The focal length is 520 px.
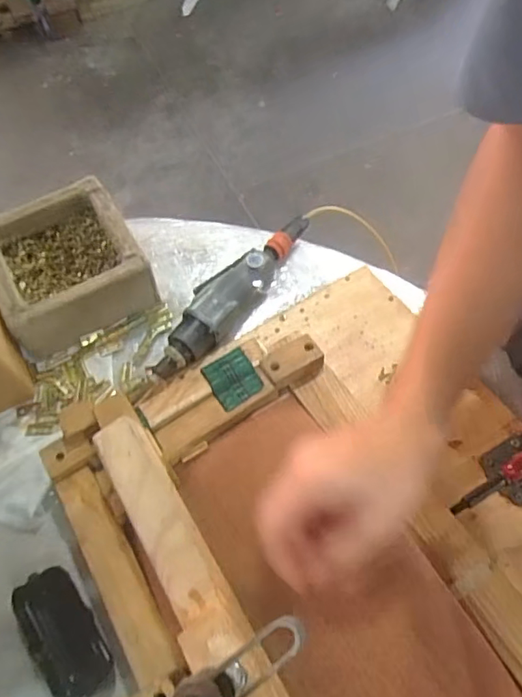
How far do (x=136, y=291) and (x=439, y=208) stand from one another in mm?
1660

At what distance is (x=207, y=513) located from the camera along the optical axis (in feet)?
1.447

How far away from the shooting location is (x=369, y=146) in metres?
1.949

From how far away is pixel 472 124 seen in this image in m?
1.911

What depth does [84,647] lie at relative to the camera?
1.433 ft

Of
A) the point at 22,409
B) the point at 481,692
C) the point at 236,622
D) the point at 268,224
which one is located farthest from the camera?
the point at 268,224

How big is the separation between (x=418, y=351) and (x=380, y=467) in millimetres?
87

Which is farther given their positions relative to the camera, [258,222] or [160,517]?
[258,222]

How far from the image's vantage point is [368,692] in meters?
0.371

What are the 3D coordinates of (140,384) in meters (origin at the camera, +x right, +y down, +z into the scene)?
(-0.136, 0.041, 0.583)

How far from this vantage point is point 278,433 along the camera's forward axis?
0.486 meters

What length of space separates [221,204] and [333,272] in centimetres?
138.4

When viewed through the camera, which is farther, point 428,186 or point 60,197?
point 428,186

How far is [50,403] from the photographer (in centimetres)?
58.1

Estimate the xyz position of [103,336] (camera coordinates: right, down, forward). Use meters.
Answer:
(-0.188, -0.014, 0.619)

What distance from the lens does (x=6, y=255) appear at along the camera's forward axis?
24.86 inches

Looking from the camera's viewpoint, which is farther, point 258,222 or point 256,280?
point 258,222

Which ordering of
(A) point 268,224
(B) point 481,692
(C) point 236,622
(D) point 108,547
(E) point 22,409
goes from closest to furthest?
1. (C) point 236,622
2. (B) point 481,692
3. (D) point 108,547
4. (E) point 22,409
5. (A) point 268,224

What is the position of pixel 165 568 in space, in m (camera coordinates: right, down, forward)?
(-0.070, 0.160, 0.369)

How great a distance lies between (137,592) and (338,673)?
0.172 m

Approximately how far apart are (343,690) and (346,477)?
0.162 meters

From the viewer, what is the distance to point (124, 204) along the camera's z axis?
6.239ft

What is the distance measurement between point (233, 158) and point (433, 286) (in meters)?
1.828
